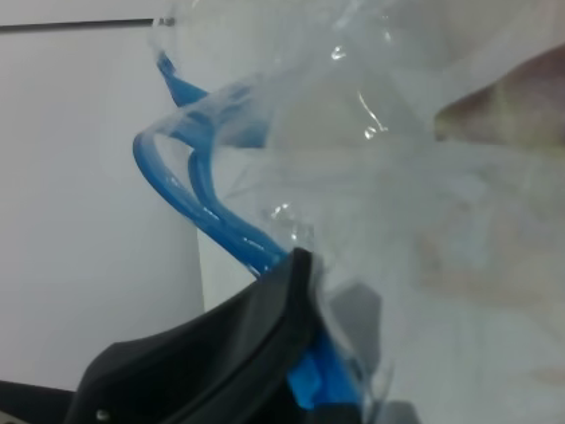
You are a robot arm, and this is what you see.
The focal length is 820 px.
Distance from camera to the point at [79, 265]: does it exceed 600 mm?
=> yes
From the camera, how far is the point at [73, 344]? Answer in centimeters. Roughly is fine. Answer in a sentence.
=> The distance between the lens and the point at [73, 344] is 91 cm.
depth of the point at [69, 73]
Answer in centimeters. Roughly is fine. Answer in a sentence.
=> Looking through the camera, the point at [69, 73] is about 82 cm away.
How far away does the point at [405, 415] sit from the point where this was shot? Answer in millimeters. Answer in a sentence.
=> The point at [405, 415] appears at a camera distance of 109 mm.
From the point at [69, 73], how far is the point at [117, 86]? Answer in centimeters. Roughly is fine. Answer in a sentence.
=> distance from the point at [69, 73] to the point at [117, 86] is roughly 5 cm
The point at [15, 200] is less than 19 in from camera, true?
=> no
